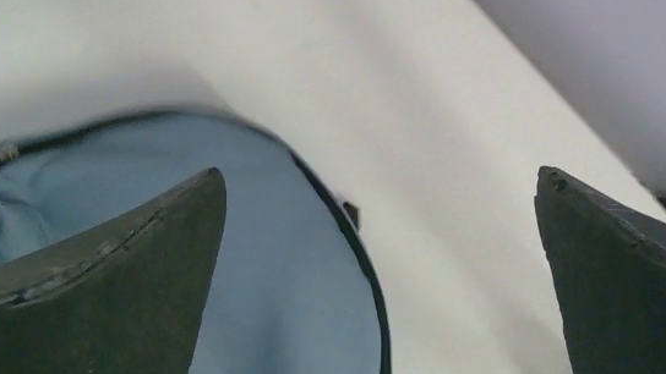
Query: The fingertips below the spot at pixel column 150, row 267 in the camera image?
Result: No
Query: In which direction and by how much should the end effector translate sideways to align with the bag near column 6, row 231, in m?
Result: Left by 0.229 m
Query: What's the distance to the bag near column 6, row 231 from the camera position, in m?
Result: Approx. 0.318 m
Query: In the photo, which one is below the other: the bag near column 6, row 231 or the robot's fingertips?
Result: The bag near column 6, row 231
